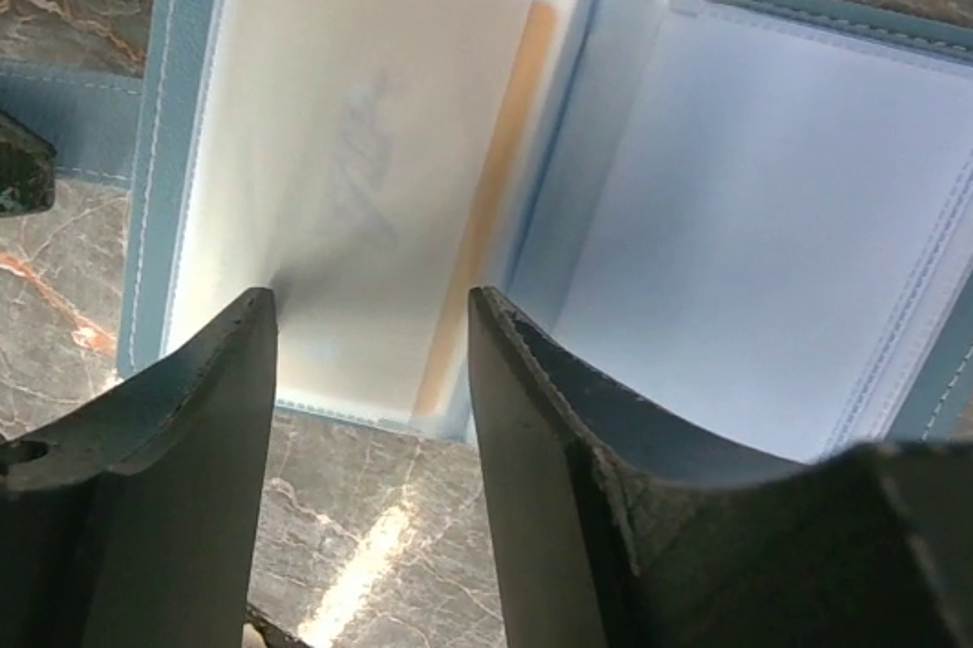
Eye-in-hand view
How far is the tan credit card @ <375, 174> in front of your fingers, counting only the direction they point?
0.016 m

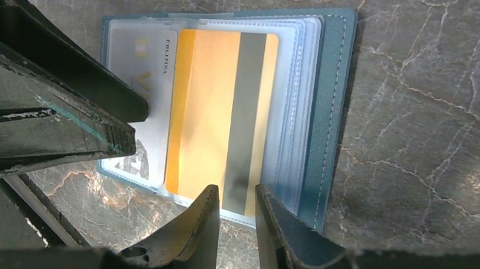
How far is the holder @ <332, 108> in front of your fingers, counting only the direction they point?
0.021 m

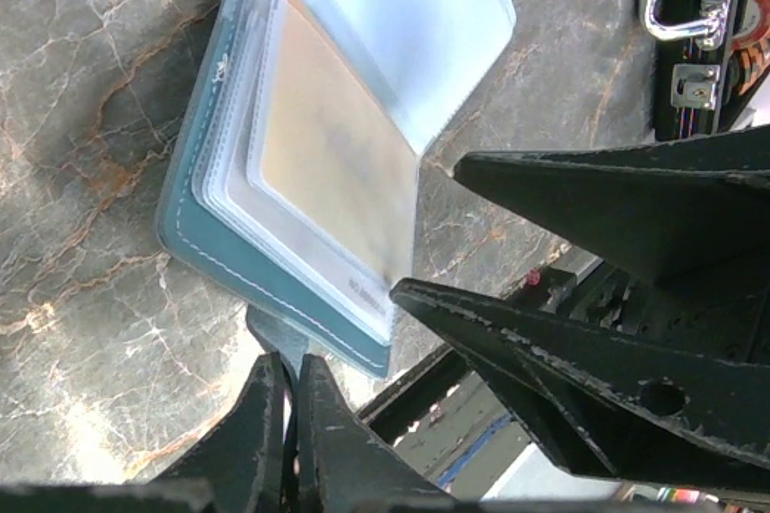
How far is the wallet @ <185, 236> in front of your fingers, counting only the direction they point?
0.013 m

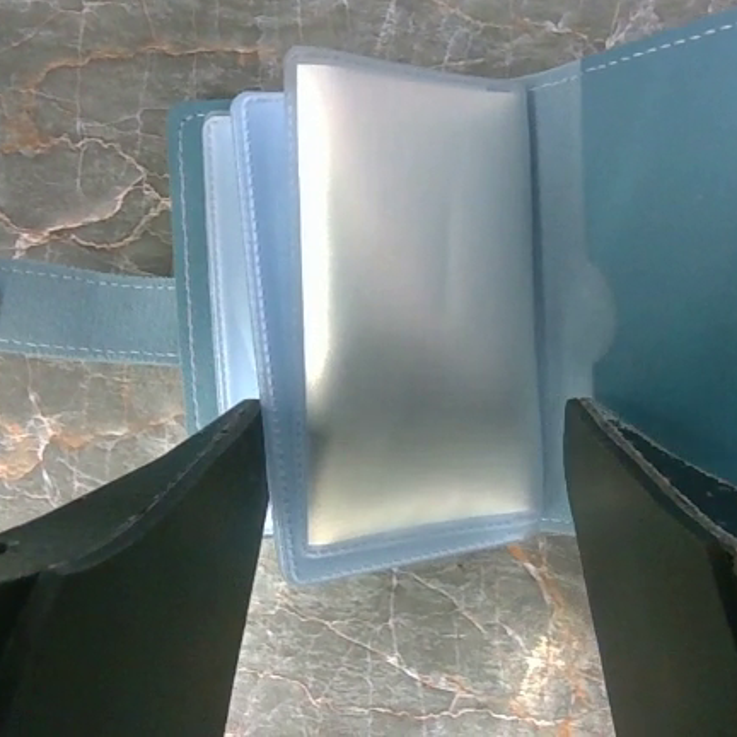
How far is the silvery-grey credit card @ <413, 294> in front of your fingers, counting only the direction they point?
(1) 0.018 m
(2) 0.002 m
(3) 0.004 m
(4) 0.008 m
(1)

